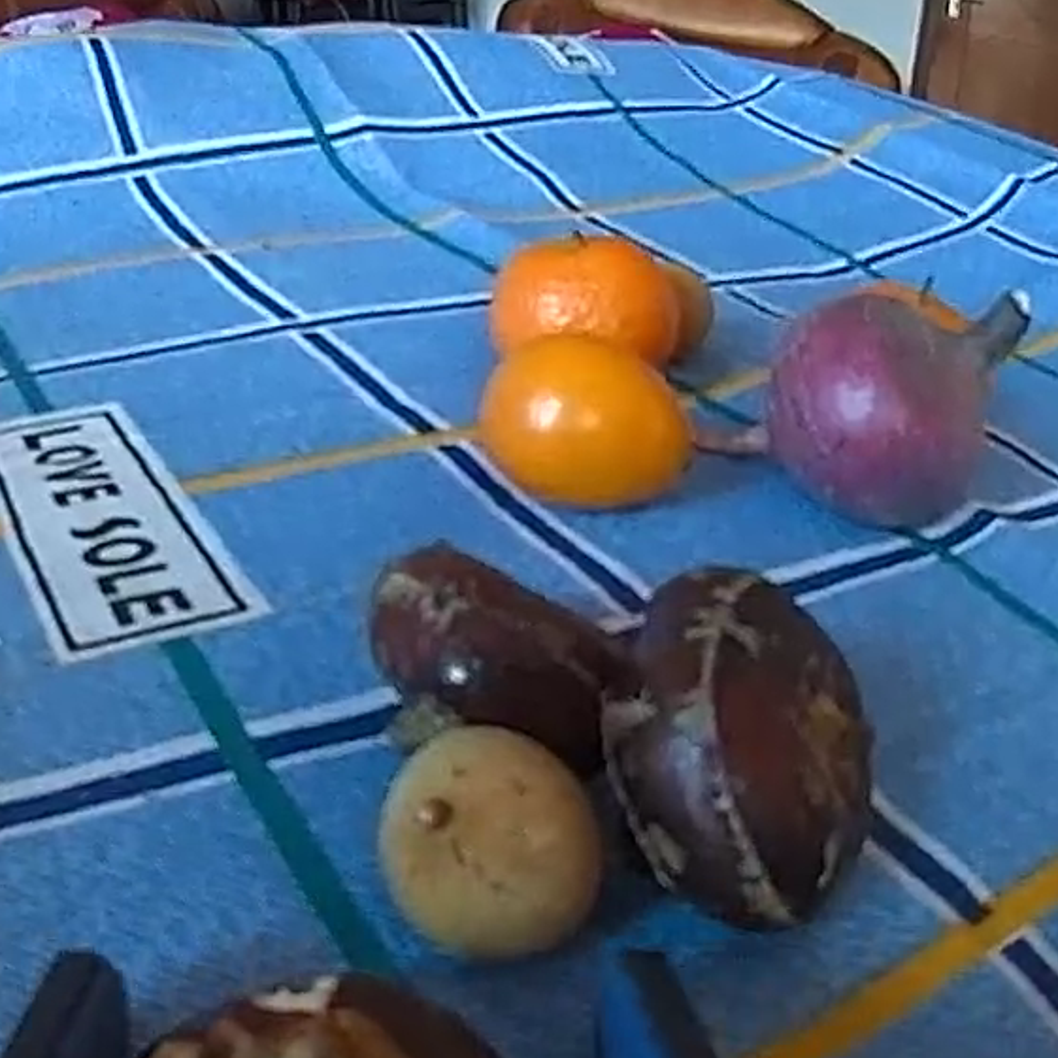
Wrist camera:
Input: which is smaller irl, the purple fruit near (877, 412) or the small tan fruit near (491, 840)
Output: small tan fruit
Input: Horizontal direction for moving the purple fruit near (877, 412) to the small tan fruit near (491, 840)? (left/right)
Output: left
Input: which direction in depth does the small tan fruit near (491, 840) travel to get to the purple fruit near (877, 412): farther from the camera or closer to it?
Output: farther
